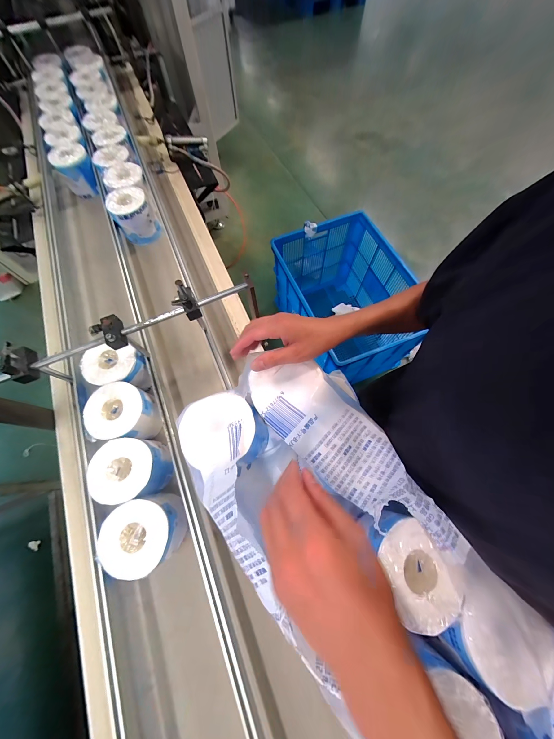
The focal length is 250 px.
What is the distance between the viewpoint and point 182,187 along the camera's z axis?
894 millimetres

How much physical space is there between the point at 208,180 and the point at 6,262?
1.77 meters

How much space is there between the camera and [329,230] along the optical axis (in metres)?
1.64

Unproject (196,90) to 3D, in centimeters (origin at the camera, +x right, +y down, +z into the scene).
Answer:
(-41.9, -145.9, 129.7)

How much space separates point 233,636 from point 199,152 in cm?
139.8

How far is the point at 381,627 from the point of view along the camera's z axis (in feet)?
0.56

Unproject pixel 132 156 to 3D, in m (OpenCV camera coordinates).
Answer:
(-0.478, -0.706, 0.823)

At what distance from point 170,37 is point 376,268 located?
1.94 m

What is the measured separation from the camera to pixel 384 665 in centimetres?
16.0

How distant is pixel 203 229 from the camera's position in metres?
0.82

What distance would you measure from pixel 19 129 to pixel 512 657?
1973mm

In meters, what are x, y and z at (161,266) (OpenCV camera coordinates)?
(-0.341, -0.305, 0.736)

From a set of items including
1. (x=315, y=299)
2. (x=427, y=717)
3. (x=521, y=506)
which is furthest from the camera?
(x=315, y=299)

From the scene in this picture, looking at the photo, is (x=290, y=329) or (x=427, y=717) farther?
(x=290, y=329)

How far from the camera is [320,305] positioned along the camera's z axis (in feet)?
6.74

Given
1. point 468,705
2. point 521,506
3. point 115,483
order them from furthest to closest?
1. point 115,483
2. point 468,705
3. point 521,506

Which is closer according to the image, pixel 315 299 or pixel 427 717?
pixel 427 717

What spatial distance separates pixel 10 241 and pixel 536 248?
51.51 inches

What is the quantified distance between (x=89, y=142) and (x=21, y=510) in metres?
1.78

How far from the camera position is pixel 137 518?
421mm

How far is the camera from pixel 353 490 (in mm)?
315

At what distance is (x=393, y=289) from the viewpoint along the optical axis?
5.384ft

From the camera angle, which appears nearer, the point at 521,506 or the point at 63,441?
the point at 521,506
